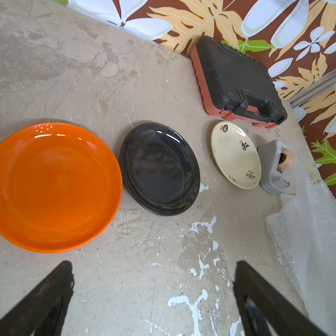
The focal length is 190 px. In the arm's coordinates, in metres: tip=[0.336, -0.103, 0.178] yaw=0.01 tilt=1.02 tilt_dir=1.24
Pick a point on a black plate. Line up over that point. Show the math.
Black plate: pixel (160, 168)
Spot straight below the gripper: (89, 268)
Gap right in the picture ≈ 0.092 m
Gap up in the picture ≈ 0.139 m
Picture right, in the arm's axes = (cos(yaw), sin(yaw)) = (cos(0.01), sin(0.01)) = (1.000, 0.010)
Picture up, in the arm's axes = (-sin(yaw), cos(yaw)) = (-0.010, 1.000)
Move = gap right · picture right + gap up · picture up = 0.092 · (1.000, 0.010) + 0.139 · (-0.010, 1.000) = (0.091, 0.140) m
Target = tip + move = (0.336, -0.103) + (0.091, 0.140) = (0.427, 0.037) m
Length of the move = √(0.091² + 0.140²) = 0.167 m
Lined up before moving (within 0.02 m)? 0.167 ≥ 0.02, so no
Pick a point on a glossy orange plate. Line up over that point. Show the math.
Glossy orange plate: pixel (50, 186)
Spot straight below the gripper: (89, 268)
Gap right in the picture ≈ -0.060 m
Gap up in the picture ≈ 0.086 m
Picture right, in the arm's axes = (cos(yaw), sin(yaw)) = (cos(0.01), sin(0.01)) = (1.000, 0.010)
Picture up, in the arm's axes = (-sin(yaw), cos(yaw)) = (-0.010, 1.000)
Move = gap right · picture right + gap up · picture up = -0.060 · (1.000, 0.010) + 0.086 · (-0.010, 1.000) = (-0.061, 0.085) m
Target = tip + move = (0.336, -0.103) + (-0.061, 0.085) = (0.275, -0.018) m
Length of the move = √((-0.061)² + 0.085²) = 0.105 m
Lined up before moving (within 0.02 m)? 0.105 ≥ 0.02, so no
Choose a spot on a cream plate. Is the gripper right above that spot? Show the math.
Cream plate: pixel (235, 154)
Spot straight below the gripper: (89, 268)
Gap right in the picture ≈ 0.299 m
Gap up in the picture ≈ 0.220 m
Picture right, in the arm's axes = (cos(yaw), sin(yaw)) = (cos(0.01), sin(0.01)) = (1.000, 0.010)
Picture up, in the arm's axes = (-sin(yaw), cos(yaw)) = (-0.010, 1.000)
Move = gap right · picture right + gap up · picture up = 0.299 · (1.000, 0.010) + 0.220 · (-0.010, 1.000) = (0.297, 0.223) m
Target = tip + move = (0.336, -0.103) + (0.297, 0.223) = (0.633, 0.120) m
Length of the move = √(0.297² + 0.223²) = 0.371 m
Lined up (within 0.02 m)? 0.371 ≥ 0.02, so no
